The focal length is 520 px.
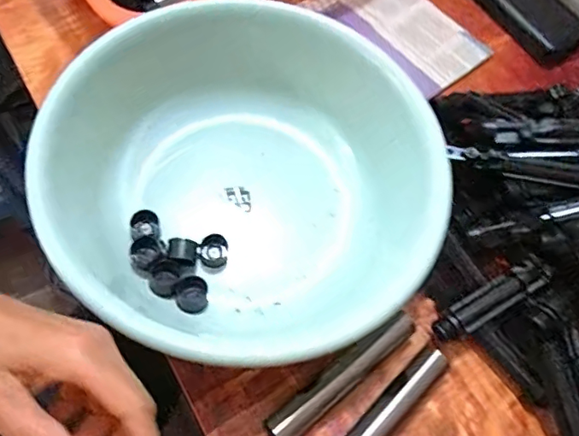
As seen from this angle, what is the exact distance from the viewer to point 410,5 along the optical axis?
1.942 ft

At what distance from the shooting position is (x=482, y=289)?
426 millimetres

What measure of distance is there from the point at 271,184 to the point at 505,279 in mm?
214

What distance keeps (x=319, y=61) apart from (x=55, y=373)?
0.34 metres

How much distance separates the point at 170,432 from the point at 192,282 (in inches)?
22.73

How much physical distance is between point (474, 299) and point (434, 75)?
270 millimetres

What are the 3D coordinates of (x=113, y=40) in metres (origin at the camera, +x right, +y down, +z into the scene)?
(-0.141, -0.142, 0.408)

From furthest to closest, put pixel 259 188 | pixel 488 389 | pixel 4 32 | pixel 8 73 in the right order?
pixel 8 73
pixel 4 32
pixel 259 188
pixel 488 389

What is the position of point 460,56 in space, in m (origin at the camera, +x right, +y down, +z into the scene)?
(0.191, -0.180, 0.582)

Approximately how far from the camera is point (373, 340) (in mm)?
410

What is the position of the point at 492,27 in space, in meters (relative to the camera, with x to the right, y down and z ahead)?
(0.237, -0.223, 0.613)

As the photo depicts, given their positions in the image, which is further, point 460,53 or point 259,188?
point 460,53

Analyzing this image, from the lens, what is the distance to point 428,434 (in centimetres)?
40.4

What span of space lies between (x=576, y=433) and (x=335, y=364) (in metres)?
0.18

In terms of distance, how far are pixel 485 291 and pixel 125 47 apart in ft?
1.15

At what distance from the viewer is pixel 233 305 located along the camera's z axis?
1.401 feet

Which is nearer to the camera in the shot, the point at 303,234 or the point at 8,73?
the point at 303,234

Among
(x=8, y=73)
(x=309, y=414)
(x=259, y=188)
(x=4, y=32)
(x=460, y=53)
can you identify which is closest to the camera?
(x=309, y=414)

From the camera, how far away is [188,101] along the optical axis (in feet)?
1.53

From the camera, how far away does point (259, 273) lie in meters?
0.44

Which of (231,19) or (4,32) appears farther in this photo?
(4,32)

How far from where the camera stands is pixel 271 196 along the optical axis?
1.568ft

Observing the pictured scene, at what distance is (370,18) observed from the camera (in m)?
0.58
